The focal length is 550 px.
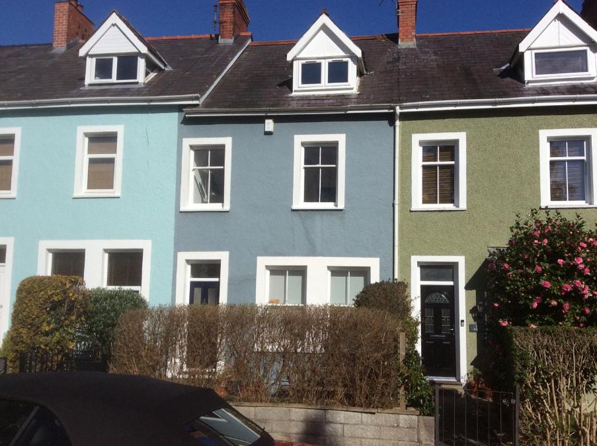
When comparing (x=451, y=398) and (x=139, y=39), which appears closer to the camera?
(x=451, y=398)

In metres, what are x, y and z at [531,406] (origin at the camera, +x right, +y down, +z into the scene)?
(2.94, 2.32, 6.85)

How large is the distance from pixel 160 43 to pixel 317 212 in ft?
29.6

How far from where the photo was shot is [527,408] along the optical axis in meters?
6.83

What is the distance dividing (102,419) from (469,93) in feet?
37.6

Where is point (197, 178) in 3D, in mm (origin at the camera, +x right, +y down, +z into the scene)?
(-2510, -1114, 13724)

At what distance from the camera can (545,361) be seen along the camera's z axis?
6.77 m

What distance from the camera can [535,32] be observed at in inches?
511

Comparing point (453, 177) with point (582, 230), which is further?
point (453, 177)

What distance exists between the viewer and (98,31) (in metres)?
14.8

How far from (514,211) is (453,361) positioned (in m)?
3.54

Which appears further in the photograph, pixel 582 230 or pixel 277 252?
pixel 277 252

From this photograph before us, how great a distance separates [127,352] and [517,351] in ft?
17.6

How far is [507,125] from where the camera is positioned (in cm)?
1229

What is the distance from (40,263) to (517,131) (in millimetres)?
11618

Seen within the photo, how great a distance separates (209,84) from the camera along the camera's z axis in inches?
567

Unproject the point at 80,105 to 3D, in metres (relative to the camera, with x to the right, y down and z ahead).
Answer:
(-5.46, -2.95, 13.95)

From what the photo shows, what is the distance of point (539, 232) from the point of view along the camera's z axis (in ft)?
33.3

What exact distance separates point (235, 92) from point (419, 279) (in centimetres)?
674

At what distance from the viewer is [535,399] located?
6.84m

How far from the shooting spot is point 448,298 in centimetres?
1213

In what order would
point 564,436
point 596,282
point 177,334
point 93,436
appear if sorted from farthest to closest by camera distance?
point 596,282 > point 177,334 > point 564,436 > point 93,436

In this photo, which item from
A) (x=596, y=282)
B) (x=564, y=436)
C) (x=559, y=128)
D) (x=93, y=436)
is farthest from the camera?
(x=559, y=128)
